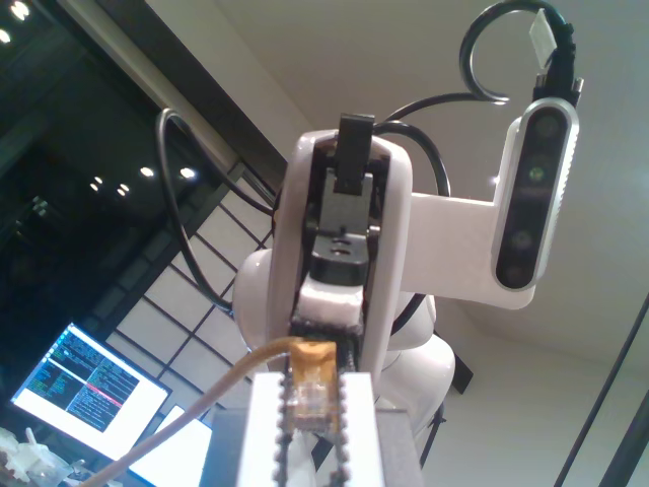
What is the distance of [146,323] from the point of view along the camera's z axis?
2738 mm

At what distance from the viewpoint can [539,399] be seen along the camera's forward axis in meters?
3.515

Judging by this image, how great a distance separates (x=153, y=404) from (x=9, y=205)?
1.093 metres

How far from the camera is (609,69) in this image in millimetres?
2037

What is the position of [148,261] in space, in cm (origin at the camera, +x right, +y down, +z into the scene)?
(-84.4, 6.2, 295.7)

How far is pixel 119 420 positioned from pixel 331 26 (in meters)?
1.771

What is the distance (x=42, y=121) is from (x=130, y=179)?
0.450 m

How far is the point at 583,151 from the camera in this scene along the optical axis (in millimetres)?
2372

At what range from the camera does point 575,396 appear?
341.9 cm

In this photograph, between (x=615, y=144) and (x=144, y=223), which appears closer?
(x=615, y=144)

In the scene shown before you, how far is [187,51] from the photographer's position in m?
2.886

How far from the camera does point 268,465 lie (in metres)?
0.105

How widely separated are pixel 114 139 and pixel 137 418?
133.9 centimetres

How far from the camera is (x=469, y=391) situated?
380.6cm

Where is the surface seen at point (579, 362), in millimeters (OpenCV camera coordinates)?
(1453, 655, 3570)

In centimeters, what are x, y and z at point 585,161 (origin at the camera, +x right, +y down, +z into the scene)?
(100.5, -33.4, 241.1)

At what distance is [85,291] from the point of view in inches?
110.11

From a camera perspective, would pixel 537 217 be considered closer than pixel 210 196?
Yes

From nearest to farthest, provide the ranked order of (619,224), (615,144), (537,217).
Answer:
(537,217)
(615,144)
(619,224)

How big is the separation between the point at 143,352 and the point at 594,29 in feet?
7.022

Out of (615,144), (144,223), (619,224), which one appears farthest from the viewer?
(144,223)

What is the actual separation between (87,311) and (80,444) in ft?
2.573
